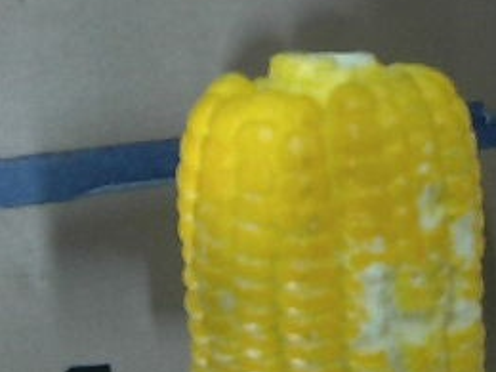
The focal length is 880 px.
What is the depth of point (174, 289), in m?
0.180
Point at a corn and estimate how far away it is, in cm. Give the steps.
Pixel: (330, 178)
Edges: (185, 289), (480, 285)
Size in the image = sqrt((480 - 185)**2 + (289 - 285)**2) = 295 px
Physical size ~ 4.9 cm
Distance = focal length * physical size / size in the image = 880 * 4.9 / 295 = 14.6 cm
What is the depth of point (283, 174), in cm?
13.4
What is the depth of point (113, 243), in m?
0.178
